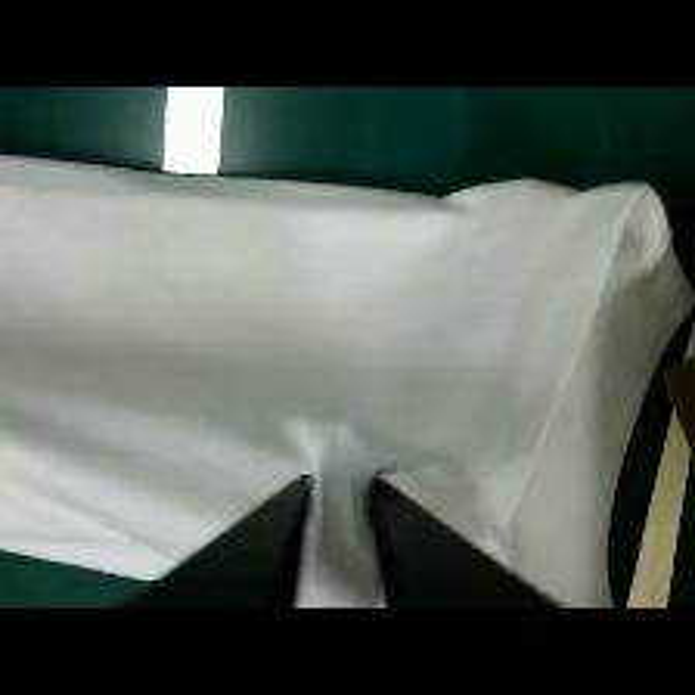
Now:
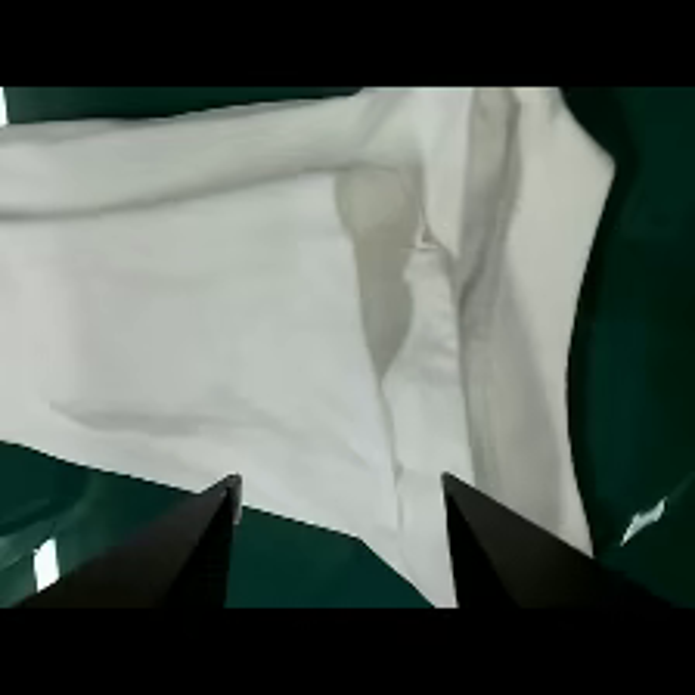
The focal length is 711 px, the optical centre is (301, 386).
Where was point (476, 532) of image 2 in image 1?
on the gripper
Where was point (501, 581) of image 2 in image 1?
on the gripper
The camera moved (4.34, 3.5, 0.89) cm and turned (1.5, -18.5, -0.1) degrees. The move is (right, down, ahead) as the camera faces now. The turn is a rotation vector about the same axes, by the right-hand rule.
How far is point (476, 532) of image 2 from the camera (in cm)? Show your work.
In image 1: it moves with the camera, so can't triangulate
Depth ≈ 13.4 cm
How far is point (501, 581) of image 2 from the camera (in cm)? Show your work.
In image 1: it moves with the camera, so can't triangulate
Depth ≈ 12.2 cm
